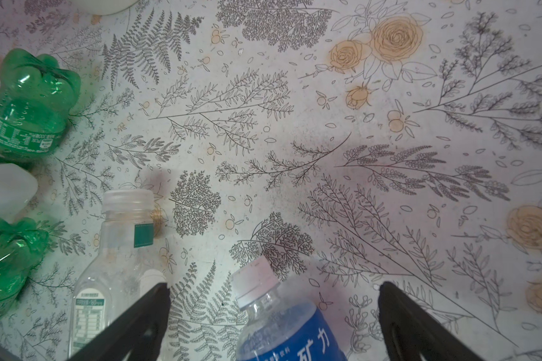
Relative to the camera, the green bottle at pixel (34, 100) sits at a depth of 0.230 metres.
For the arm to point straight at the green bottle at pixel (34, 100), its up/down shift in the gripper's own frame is 0.049 metres up.
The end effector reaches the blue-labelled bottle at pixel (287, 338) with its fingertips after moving 0.009 metres to the right, 0.045 metres down and 0.007 metres forward.
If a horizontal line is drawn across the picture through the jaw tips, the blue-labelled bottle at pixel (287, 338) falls below it.
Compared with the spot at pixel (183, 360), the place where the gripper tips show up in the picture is higher.
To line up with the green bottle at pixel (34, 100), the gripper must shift left.
